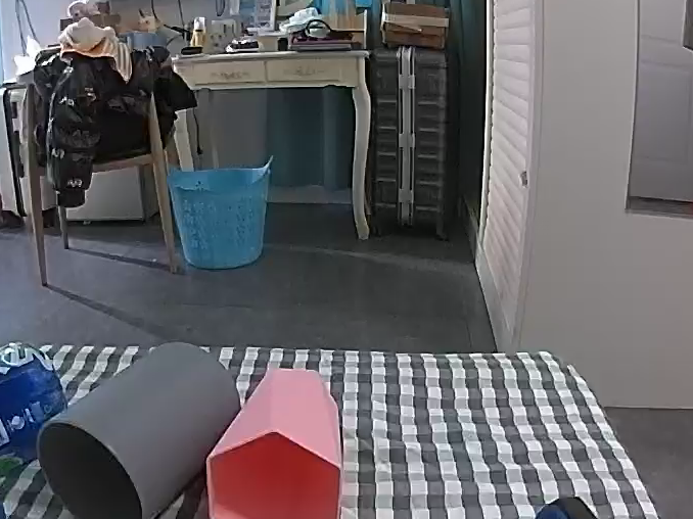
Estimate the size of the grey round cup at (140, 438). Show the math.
Physical size ≈ 11.7 cm
Opposite edges: (63, 501), (225, 369)
Apparent size = √((225 - 63)² + (501 - 369)²) = 209 px
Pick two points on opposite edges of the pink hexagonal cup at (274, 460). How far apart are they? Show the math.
Physical size ≈ 6.0 cm
Opposite edges: (208, 460), (340, 460)
Apparent size = 340 - 208 = 132 px
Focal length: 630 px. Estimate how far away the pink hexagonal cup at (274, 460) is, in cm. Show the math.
Depth = focal length · physical size / apparent size = 630 · 6.0 / 132 = 28.6 cm
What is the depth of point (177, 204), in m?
2.074
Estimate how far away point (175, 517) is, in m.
0.319
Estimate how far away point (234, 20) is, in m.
2.421
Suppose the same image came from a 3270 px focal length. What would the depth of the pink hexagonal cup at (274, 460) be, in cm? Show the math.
Depth = focal length · physical size / apparent size = 3270 · 6.0 / 132 = 148.6 cm
